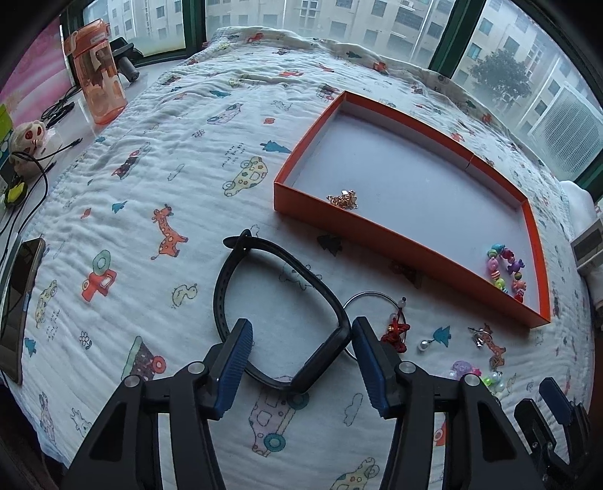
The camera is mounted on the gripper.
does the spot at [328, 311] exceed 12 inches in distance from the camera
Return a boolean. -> false
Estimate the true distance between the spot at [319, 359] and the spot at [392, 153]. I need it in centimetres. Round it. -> Roughly 22 centimetres in a straight line.
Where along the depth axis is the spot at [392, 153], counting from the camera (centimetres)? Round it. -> Approximately 22 centimetres.
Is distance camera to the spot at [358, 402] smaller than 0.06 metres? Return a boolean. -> false
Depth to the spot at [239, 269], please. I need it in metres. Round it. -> Roughly 0.15 metres.
